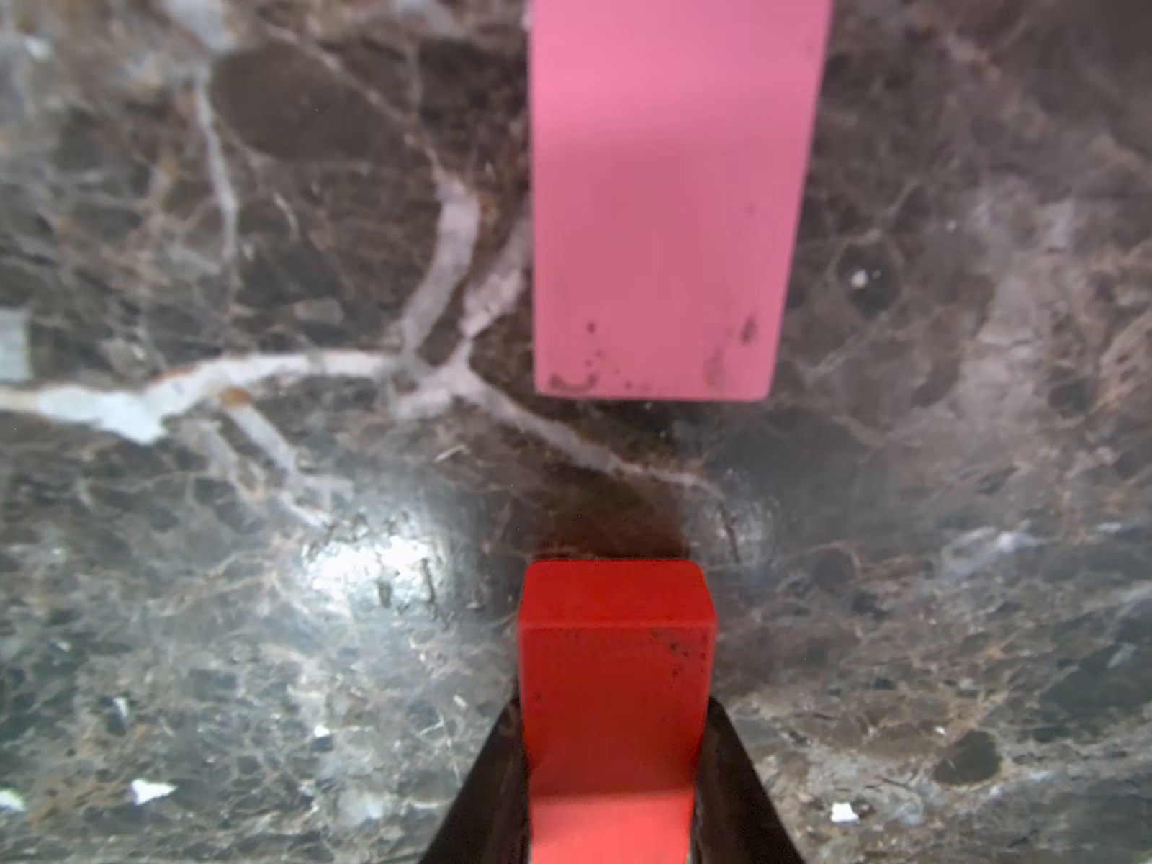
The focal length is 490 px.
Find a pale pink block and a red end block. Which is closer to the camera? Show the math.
Pale pink block: at (671, 88), depth ≈ 4.8 cm
Red end block: at (618, 622), depth ≈ 7.2 cm
Depths: 4.8 < 7.2
Closer to the camera: pale pink block
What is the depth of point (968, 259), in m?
0.07
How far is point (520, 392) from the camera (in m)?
0.07
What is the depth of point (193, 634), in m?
0.09
